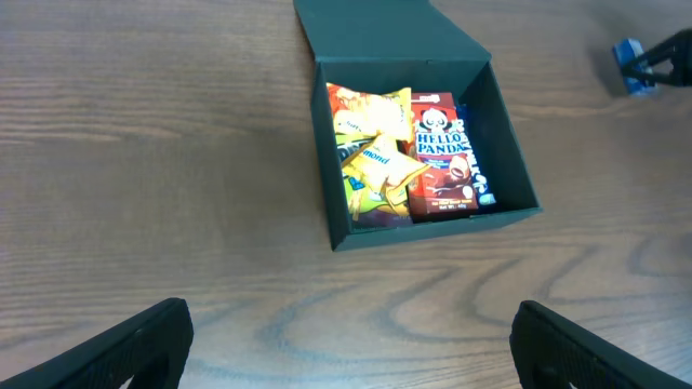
the surface at 354,302 camera range	14.1 inches
the surface at 417,344 camera range	14.0 inches
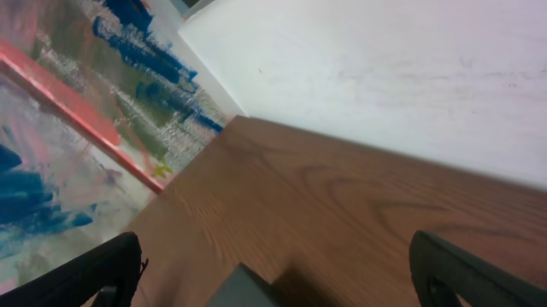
the surface at 157,194 camera range	39.8 inches
the surface at 199,154 camera range	40.0 inches
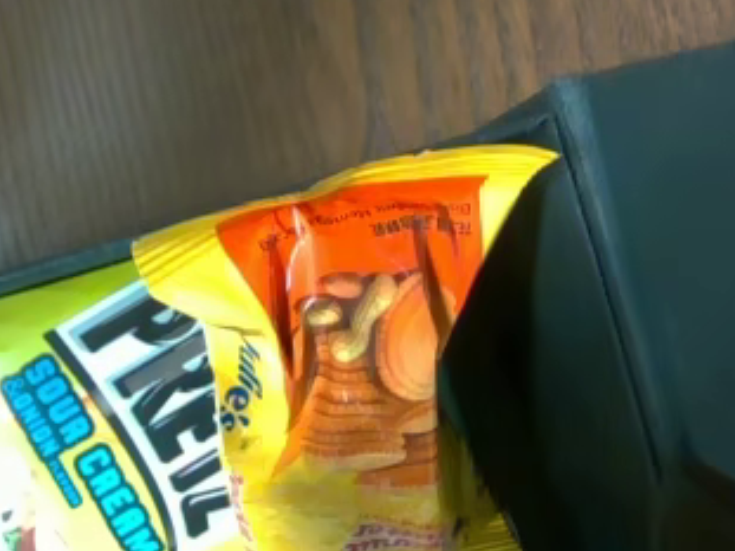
the surface at 431,341 camera range	5.2 inches
the surface at 549,299 camera range	6.1 inches
